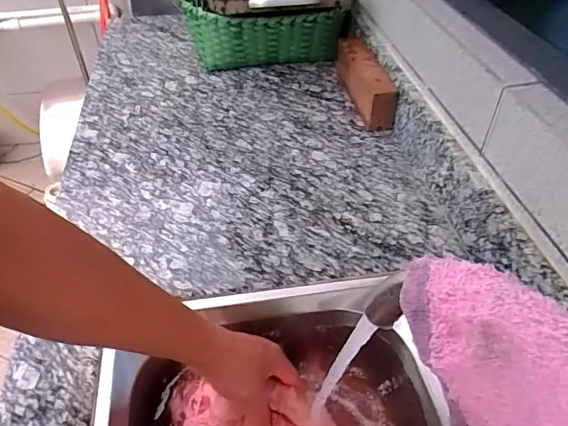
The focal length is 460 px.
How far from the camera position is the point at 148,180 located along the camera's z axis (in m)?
0.773

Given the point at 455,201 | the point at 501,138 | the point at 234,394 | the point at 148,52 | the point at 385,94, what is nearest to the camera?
the point at 234,394

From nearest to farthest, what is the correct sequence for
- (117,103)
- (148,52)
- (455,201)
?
(455,201)
(117,103)
(148,52)

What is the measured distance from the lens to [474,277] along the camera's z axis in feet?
0.698

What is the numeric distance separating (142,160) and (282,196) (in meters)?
0.267

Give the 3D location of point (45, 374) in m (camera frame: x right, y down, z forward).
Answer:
(-0.267, 0.181, 0.518)

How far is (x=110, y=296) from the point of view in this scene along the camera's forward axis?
0.410 metres

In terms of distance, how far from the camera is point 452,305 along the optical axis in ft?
0.705

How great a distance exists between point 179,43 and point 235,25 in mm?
274

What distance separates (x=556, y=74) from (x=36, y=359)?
691 millimetres

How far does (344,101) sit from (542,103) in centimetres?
46.0

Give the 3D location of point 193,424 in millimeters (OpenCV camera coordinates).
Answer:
(-104, 243, 533)

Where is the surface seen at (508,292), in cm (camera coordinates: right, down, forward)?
(9.7, 3.5, 20.0)

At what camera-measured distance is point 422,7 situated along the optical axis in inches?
29.12

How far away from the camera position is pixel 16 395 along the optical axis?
19.70 inches

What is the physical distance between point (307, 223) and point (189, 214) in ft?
0.598

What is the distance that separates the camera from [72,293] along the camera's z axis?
0.389 metres

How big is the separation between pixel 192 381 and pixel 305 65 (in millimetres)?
742

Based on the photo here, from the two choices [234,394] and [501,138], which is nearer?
[234,394]

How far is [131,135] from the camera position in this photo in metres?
0.867

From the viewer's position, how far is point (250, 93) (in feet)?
3.229

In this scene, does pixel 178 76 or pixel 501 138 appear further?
pixel 178 76

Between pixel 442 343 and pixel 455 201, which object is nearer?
pixel 442 343
